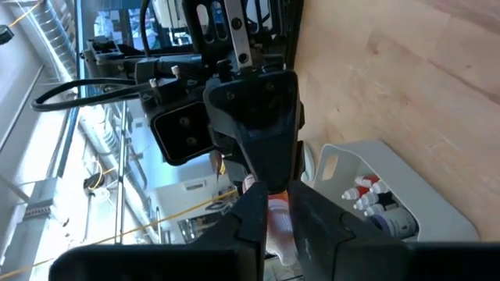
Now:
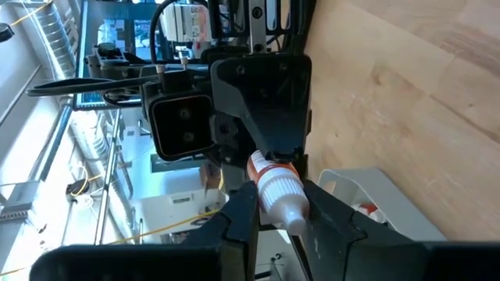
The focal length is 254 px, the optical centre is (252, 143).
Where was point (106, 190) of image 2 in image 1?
[121, 182]
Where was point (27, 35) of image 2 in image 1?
[27, 35]
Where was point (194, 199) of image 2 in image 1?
[207, 185]
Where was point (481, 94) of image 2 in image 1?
[479, 54]
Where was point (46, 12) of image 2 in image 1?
[42, 10]
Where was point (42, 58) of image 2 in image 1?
[44, 57]
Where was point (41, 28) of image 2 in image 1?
[38, 26]
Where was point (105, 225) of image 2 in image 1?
[123, 215]
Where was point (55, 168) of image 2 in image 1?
[70, 164]
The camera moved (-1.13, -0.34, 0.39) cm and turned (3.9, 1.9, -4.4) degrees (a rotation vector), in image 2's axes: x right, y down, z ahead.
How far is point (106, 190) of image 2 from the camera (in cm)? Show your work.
Same point in image 1: (121, 182)
Lens distortion: small
With the camera's turn undone = (121, 182) rotated by (-3.9, -1.9, 4.4) degrees = (105, 190)
Disparity in x = 105 - 106 = -1 px, too small to triangulate
Estimated depth: about 432.1 cm
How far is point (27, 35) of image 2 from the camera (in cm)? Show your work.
Same point in image 1: (27, 35)
Lens distortion: small
With the camera's turn undone = (27, 35) rotated by (-3.9, -1.9, 4.4) degrees = (27, 35)
Disparity in x = 27 - 27 = 0 px, too small to triangulate
Estimated depth: about 363.2 cm
